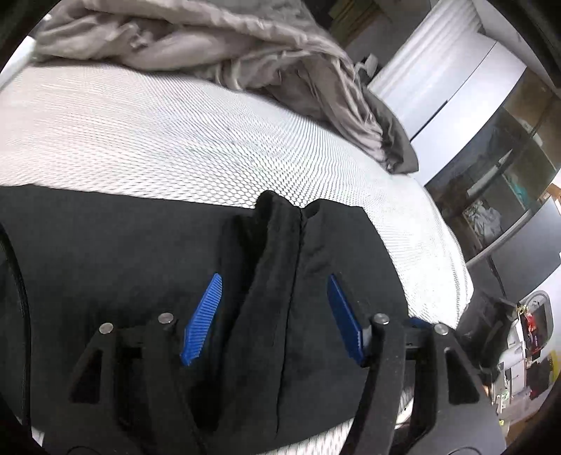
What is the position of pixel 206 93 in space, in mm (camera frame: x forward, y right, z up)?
(456, -172, 330)

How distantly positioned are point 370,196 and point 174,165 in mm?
502

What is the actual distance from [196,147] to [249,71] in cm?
37.0

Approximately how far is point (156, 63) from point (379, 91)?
6.679 feet

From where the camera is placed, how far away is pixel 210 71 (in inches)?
18.86

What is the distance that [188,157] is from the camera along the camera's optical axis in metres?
0.298

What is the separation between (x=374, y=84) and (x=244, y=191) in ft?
6.948

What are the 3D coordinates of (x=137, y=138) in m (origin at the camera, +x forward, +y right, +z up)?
(0.262, -0.209, 0.128)

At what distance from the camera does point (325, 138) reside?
66.9 centimetres

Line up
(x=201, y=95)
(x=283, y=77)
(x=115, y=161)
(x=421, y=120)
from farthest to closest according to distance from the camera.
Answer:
(x=421, y=120) > (x=283, y=77) > (x=201, y=95) > (x=115, y=161)

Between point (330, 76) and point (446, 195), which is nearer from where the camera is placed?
point (330, 76)

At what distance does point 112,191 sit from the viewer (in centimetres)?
19.5

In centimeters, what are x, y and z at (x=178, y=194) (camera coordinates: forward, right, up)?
(24.9, -11.9, 3.5)

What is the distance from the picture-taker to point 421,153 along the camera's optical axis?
6.132 feet

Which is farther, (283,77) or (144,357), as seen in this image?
(283,77)

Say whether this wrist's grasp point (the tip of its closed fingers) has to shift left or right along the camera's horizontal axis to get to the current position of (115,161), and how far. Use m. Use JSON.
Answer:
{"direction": "left", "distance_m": 0.209}

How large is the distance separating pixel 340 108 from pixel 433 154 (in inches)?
75.30

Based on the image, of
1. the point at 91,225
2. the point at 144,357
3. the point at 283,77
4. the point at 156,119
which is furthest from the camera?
the point at 283,77

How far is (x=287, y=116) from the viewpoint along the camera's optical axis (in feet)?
2.041

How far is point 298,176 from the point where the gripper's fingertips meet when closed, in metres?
0.320

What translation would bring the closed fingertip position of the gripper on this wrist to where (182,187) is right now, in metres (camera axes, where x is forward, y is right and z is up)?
(0.128, -0.119, 0.080)

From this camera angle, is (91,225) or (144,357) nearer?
(144,357)

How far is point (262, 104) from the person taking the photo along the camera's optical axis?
58.3cm

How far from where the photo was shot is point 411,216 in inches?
25.64

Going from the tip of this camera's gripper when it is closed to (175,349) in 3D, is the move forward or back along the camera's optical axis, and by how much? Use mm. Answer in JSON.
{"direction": "back", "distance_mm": 72}

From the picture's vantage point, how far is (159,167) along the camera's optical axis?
0.256 m

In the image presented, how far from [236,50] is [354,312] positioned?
0.621m
